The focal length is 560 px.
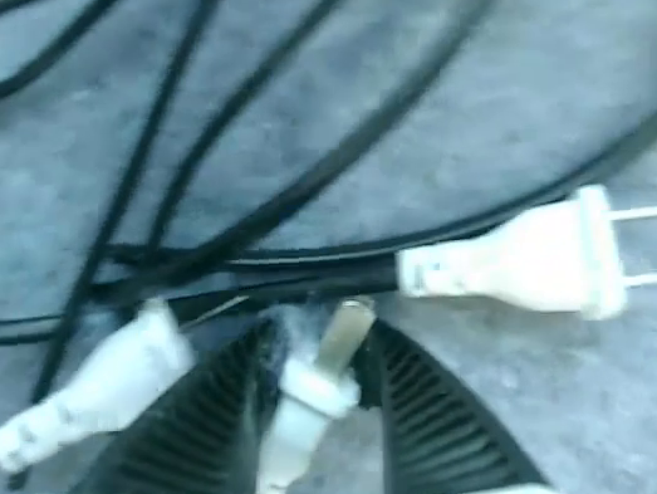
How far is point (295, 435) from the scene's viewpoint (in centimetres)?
11.4

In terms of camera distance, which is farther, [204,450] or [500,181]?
[500,181]

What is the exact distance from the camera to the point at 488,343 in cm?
12.5

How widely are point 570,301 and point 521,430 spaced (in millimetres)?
34

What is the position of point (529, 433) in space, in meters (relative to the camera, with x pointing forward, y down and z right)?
(0.127, 0.042, 0.045)

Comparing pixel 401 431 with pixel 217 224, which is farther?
pixel 217 224

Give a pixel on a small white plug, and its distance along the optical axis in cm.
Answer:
[295,411], 11.3 cm

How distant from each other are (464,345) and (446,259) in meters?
0.022

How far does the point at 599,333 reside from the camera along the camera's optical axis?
0.123 meters

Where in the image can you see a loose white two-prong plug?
(528,265)

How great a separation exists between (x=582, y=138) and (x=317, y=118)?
5.9cm

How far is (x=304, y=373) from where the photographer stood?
11.2 cm

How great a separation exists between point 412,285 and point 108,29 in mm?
86

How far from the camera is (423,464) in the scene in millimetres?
88

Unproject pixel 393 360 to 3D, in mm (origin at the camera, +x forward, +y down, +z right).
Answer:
(110, 22, 13)

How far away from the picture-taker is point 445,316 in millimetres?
126

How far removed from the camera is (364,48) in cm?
12.4

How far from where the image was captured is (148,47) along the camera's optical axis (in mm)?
127

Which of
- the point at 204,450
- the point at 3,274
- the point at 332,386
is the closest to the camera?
the point at 204,450
